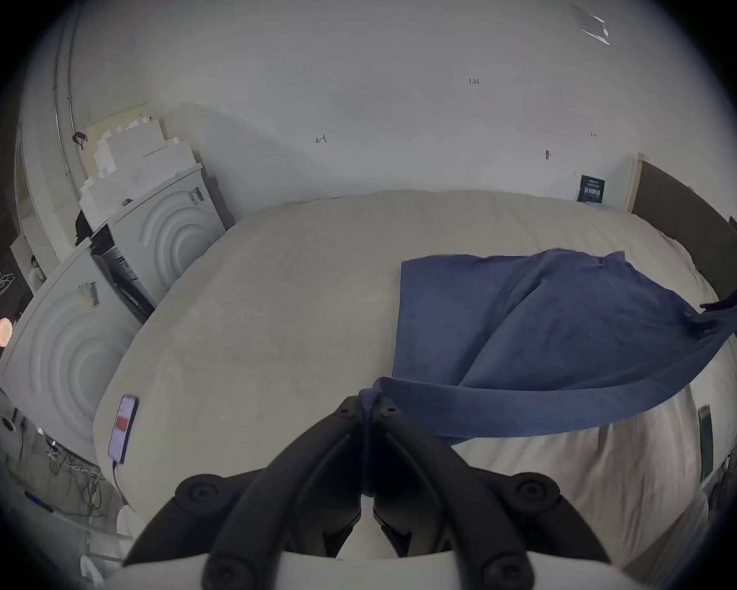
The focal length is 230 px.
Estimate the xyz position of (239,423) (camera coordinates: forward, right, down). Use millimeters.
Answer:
(277, -190, 189)

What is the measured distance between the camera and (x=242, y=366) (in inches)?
13.90

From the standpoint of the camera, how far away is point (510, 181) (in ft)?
2.72

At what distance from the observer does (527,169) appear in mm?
771

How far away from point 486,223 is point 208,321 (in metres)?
0.76

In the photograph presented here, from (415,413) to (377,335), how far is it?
0.746ft

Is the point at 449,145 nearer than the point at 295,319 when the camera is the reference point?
No

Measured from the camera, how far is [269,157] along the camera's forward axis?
2.972 feet

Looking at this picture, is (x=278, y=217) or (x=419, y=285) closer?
(x=419, y=285)

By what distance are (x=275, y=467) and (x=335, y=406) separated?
253 mm

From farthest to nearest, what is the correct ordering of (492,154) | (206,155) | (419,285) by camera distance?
(206,155)
(492,154)
(419,285)

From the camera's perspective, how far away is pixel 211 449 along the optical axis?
0.24 m

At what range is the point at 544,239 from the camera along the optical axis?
0.50 metres

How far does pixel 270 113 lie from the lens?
0.76 m

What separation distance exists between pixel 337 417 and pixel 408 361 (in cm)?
23.4

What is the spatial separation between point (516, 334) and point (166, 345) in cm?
71.2

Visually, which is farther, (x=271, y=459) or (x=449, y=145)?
(x=449, y=145)

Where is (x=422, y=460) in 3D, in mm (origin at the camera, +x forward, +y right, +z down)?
(61, 17, 52)

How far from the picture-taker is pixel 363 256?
0.54m

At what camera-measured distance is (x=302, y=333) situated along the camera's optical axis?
1.281 ft

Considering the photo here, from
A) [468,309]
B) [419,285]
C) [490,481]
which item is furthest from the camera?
[419,285]

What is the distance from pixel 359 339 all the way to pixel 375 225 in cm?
39.6

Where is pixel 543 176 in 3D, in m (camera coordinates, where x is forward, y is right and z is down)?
(0.766, 0.782, -0.537)
